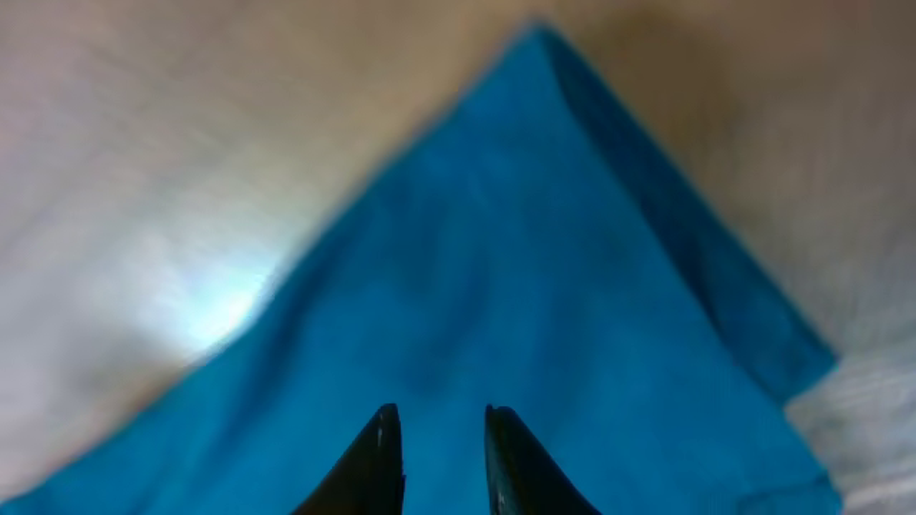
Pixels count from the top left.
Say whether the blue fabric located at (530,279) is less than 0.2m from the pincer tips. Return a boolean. True
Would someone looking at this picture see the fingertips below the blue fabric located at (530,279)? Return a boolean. True
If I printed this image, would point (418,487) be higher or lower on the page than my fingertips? Lower
